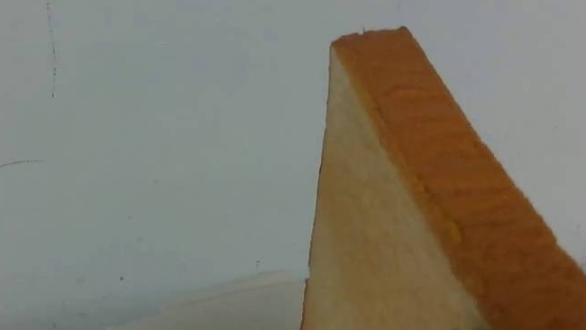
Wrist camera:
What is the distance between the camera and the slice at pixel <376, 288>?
Approx. 0.156 m

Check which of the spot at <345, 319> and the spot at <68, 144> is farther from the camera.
The spot at <68, 144>

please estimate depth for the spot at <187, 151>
Approx. 0.429 m

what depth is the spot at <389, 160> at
Approx. 0.142 m

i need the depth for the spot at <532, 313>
Approx. 0.108 m

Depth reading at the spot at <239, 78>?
Approx. 0.415 m

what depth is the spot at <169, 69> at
Approx. 0.399 m

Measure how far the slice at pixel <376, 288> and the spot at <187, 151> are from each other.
Approx. 0.284 m

